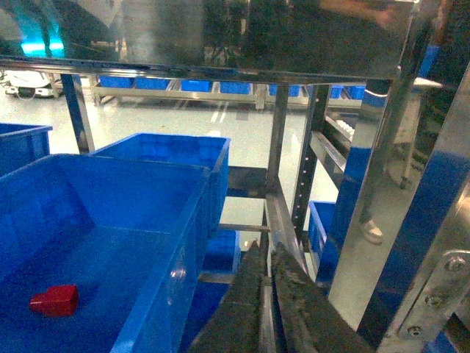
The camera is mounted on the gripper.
[request] How much further along its pointing direction must the tool tip go to reach the level of the red block at (x=55, y=300)? Tell me briefly.
[reply] 201 mm.
[request] I want to know how far the bolted bracket at (x=440, y=287) is from the camera. Tell me briefly.
[reply] 268 mm.
[request] In the wrist camera image, what side-to-side and up-down translation aligns the tool tip with the red block at (x=55, y=300)? Answer in a sentence.
[reply] Shift it 278 mm left and 288 mm down.
[request] In image space from the wrist cam, does the gripper go up or down toward the bolted bracket at (x=440, y=287)? Answer in a sentence.
[reply] Head down to aim at the bolted bracket at (x=440, y=287).
